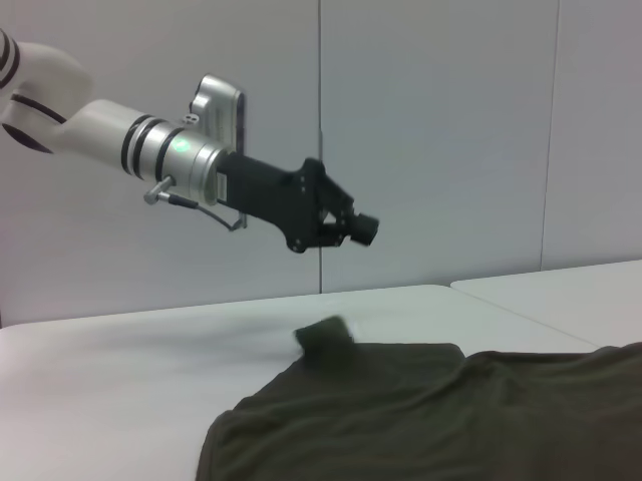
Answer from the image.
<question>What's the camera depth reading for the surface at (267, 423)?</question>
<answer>~44.9 centimeters</answer>
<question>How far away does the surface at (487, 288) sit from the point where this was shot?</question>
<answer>~90.6 centimeters</answer>
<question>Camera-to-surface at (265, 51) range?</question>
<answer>~78.9 centimeters</answer>
